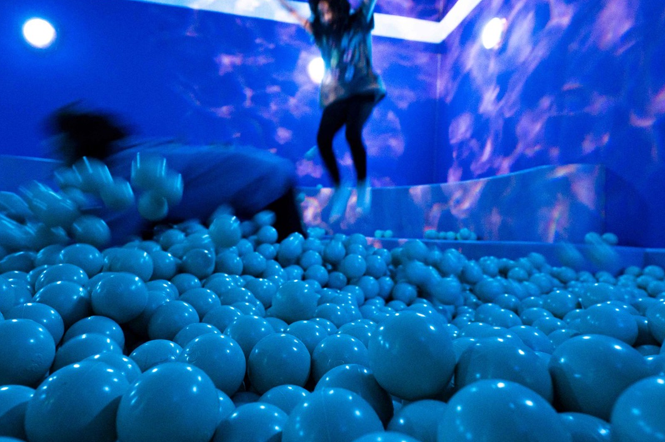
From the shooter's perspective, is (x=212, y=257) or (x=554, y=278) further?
(x=554, y=278)

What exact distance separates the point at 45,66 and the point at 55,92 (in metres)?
0.19

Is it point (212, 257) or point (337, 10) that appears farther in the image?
point (337, 10)

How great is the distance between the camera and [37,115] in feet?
10.1

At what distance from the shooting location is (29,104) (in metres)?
3.06

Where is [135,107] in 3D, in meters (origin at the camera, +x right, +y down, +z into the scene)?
(-1.47, -0.84, 3.23)

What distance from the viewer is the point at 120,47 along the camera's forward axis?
3213 millimetres

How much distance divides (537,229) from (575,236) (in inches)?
7.1

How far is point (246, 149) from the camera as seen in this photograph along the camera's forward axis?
5.62 feet

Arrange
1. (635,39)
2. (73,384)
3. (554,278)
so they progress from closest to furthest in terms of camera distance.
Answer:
1. (73,384)
2. (554,278)
3. (635,39)

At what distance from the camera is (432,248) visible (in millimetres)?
1426

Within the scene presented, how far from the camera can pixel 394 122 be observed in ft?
12.3

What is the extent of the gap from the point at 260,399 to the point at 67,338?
1.05 feet

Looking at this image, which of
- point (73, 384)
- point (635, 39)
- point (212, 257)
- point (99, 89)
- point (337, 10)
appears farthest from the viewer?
point (99, 89)

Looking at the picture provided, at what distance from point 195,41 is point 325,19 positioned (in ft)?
4.35

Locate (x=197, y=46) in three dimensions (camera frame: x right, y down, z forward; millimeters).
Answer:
(-1033, -1324, 3340)

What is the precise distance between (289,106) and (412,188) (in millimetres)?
1213

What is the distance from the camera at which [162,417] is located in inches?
13.0

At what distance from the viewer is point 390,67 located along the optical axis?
3733 mm

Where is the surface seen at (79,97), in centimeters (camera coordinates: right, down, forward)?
(-186, -90, 315)

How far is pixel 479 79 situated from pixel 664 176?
5.63 ft

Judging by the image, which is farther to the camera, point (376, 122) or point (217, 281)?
point (376, 122)

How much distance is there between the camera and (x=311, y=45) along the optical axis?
11.6ft
